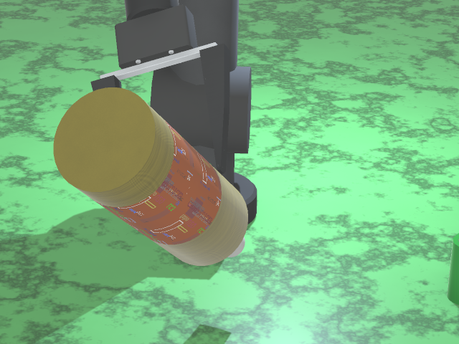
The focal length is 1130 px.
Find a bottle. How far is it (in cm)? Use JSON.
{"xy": [150, 176], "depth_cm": 88.8}
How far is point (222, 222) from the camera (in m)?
1.03
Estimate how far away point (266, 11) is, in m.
2.27
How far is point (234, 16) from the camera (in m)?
1.29
